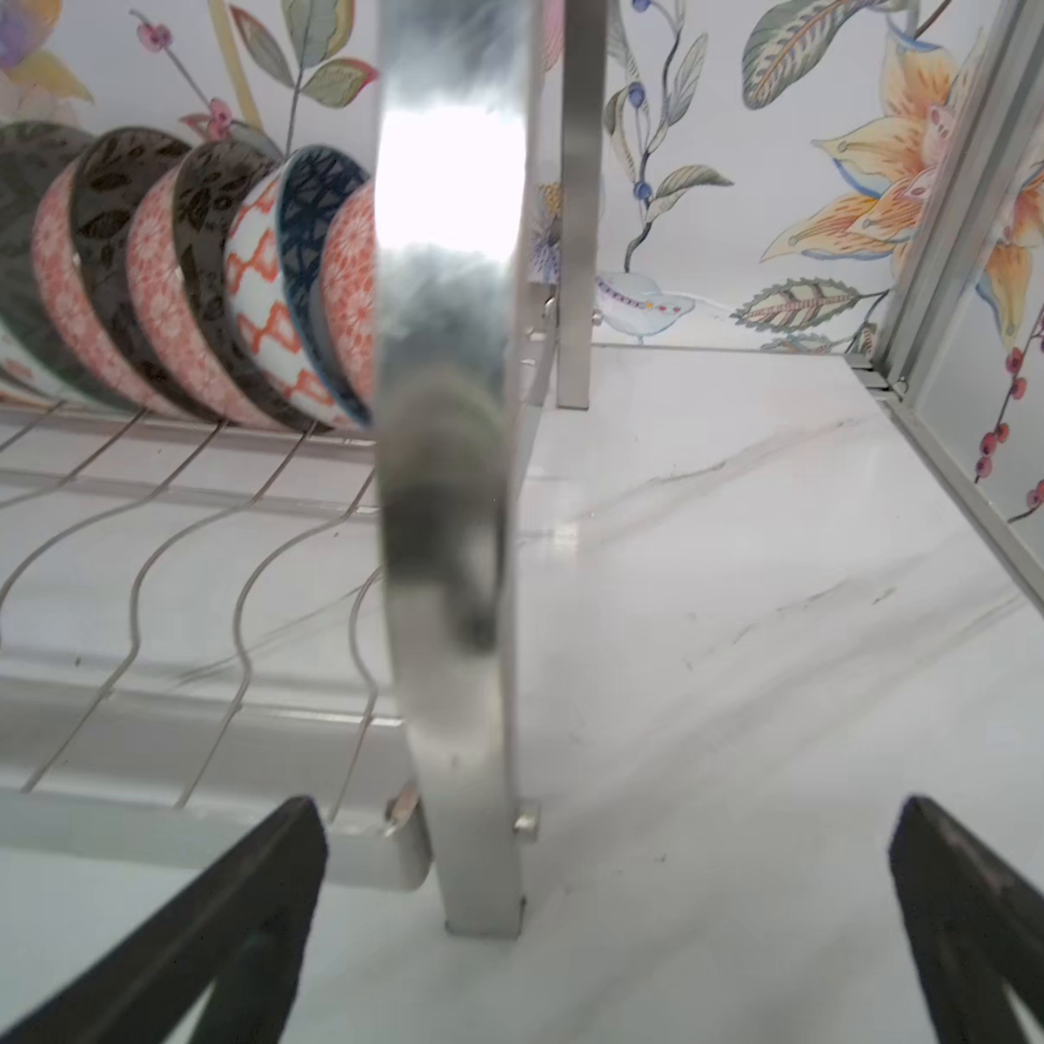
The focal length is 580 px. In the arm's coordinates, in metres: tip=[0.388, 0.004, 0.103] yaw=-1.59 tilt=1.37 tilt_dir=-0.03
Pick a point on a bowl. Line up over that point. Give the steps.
Bowl: pixel (279, 230)
Where the gripper would land: (569, 1005)
Offset right in the image: about -0.113 m
Offset up in the image: about 0.174 m
Image right, in the arm's axes = (cos(yaw), sin(yaw)) = (cos(-1.59), sin(-1.59)) = (-0.019, -1.000)
Image up, in the arm's axes = (-sin(yaw), cos(yaw)) = (1.000, -0.019)
Move = offset right * image right + offset up * image up = -0.113 * (-0.019, -1.000) + 0.174 * (1.000, -0.019) = (0.176, 0.110) m
Target = tip + move = (0.388, 0.004) + (0.176, 0.110) = (0.564, 0.114) m
Length of the move = sqrt(0.176^2 + 0.110^2) = 0.208 m
Lined up before the move (within 0.02 m)? 0.208 >= 0.02, so no
